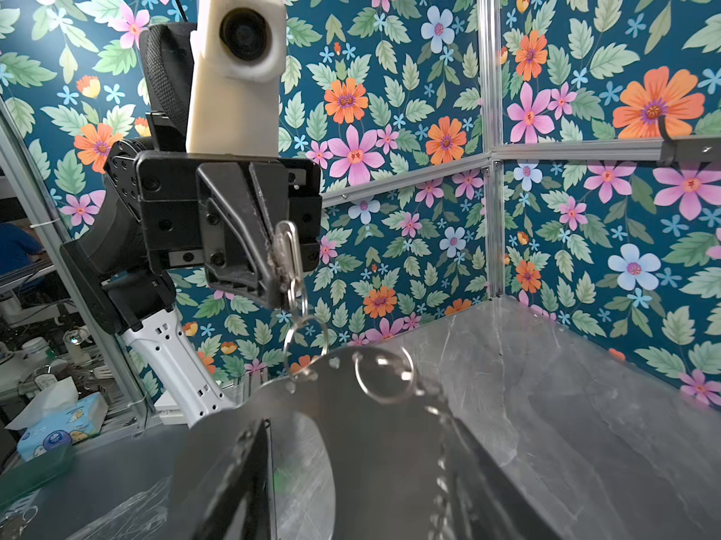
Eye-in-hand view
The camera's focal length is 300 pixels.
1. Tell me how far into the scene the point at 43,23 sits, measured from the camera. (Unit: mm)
501 millimeters or so.
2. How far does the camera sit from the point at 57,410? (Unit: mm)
Around 703 millimeters.
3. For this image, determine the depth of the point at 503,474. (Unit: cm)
7.6 centimeters from the camera.
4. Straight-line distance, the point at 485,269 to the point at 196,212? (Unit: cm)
About 94.0 centimeters, straight-line.
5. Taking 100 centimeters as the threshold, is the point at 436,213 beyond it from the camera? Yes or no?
no
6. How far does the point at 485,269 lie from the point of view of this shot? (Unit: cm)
Close to 96.8 centimeters.
